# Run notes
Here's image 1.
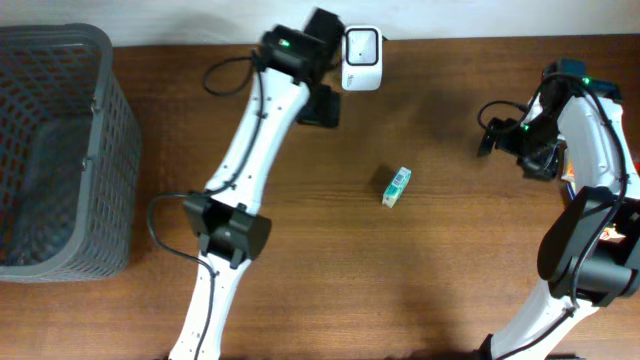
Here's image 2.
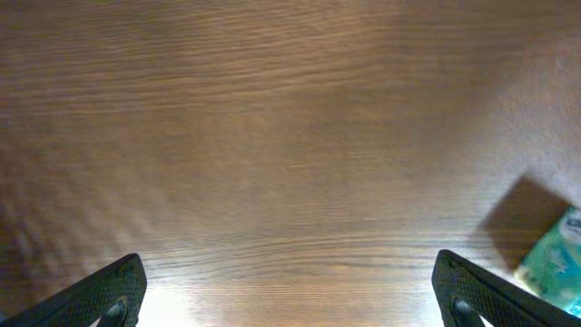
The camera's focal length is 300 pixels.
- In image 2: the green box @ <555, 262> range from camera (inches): 8.9
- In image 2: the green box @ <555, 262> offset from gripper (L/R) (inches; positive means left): -8.1
